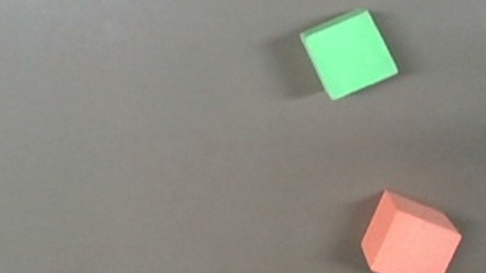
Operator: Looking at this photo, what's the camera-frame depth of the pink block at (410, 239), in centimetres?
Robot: It's 59.0 cm away.
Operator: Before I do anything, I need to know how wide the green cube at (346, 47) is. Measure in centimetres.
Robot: Around 6.1 cm across.
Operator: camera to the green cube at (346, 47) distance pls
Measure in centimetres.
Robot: Somewhere near 56.9 cm.
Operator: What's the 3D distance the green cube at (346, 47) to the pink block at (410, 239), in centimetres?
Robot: 18.1 cm
